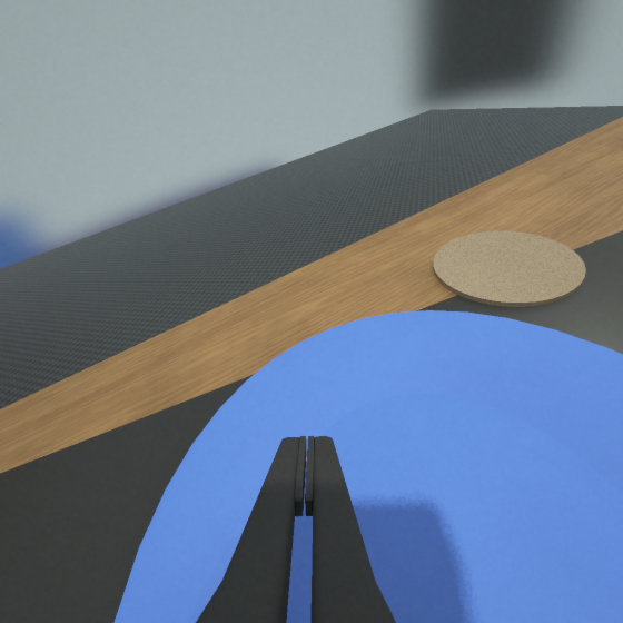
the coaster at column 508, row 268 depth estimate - 226 millimeters
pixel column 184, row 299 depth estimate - 1989 millimeters
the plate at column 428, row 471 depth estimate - 134 millimeters
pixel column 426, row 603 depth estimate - 103 millimeters
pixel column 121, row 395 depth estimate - 220 millimeters
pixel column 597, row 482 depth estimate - 118 millimeters
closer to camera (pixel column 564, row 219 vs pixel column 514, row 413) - Pixel column 514, row 413
